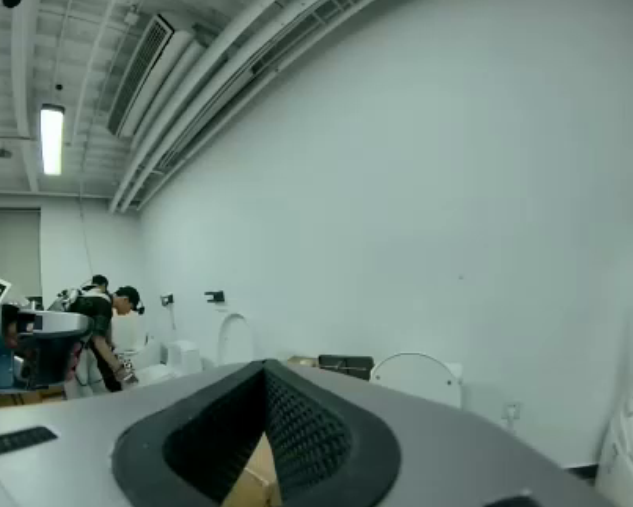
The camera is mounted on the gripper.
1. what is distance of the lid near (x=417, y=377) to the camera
Approximately 84.6 cm.
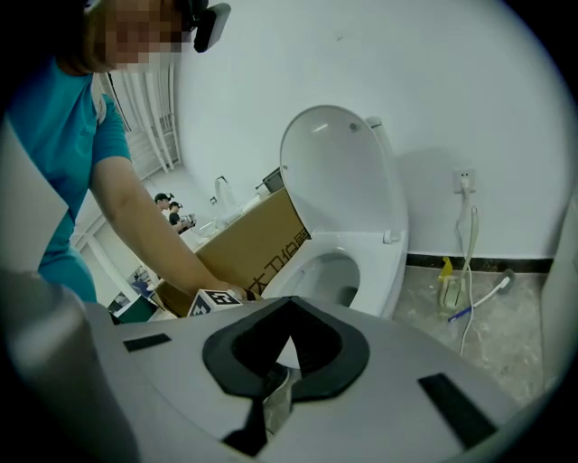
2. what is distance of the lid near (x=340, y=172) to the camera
Approximately 34.4 cm.
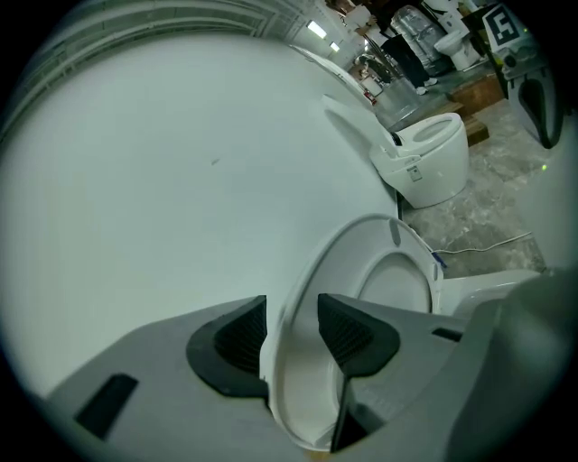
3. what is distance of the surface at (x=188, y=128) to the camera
Approximately 28.9 cm.
